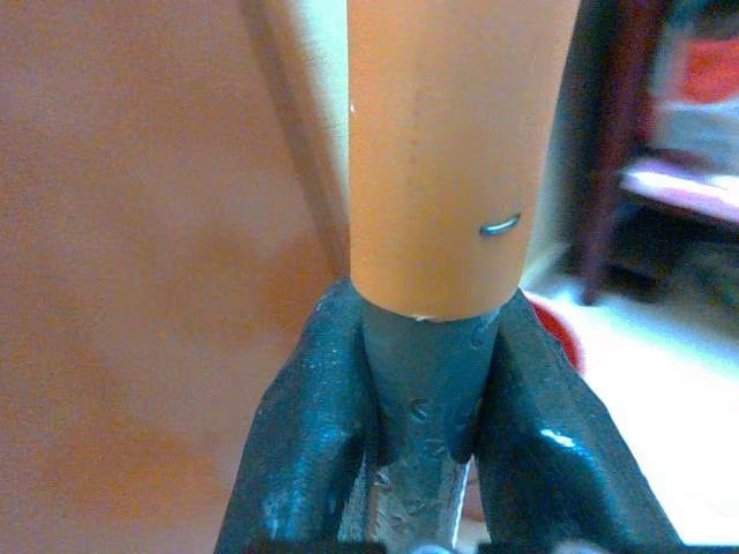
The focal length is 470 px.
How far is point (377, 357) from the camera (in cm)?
6.7
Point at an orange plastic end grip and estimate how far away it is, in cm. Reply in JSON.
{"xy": [455, 80], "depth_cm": 5.1}
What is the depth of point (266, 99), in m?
0.468
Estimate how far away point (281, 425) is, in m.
0.060
